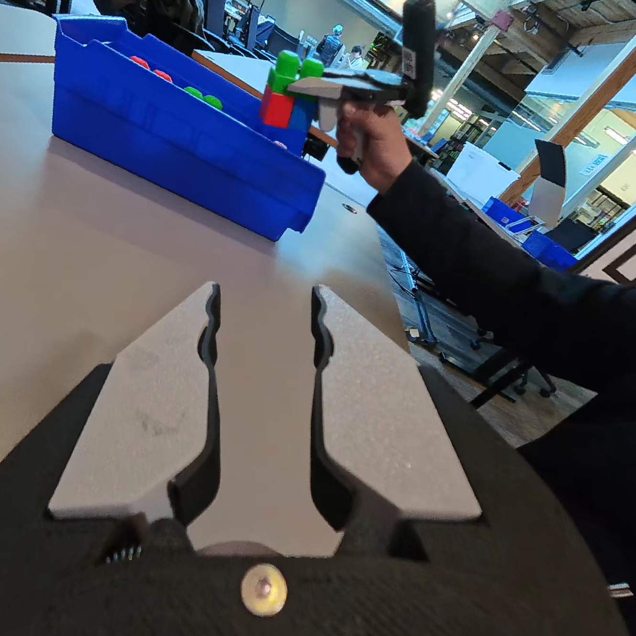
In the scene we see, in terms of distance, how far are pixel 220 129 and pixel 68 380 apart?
0.29 metres

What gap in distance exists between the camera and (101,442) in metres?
0.07

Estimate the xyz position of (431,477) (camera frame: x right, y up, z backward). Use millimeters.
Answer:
(19, -28, -71)

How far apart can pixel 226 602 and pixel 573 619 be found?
1.80 inches

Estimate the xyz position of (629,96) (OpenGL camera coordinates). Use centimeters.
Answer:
(344.5, 250.0, -488.7)

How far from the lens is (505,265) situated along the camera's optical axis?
22.43 inches

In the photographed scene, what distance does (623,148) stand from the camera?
4863 millimetres

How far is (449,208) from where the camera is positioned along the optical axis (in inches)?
22.12

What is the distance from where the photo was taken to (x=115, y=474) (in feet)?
0.21

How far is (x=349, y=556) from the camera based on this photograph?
0.188 ft

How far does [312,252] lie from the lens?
1.686 ft

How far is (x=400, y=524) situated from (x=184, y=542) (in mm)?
34

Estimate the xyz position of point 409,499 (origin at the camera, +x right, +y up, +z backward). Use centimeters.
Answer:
(1.5, -3.1, -6.7)

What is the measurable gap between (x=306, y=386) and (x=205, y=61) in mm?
1744

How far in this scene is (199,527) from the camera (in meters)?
0.18

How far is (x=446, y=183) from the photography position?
143.99 inches

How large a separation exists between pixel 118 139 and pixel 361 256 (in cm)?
37.0
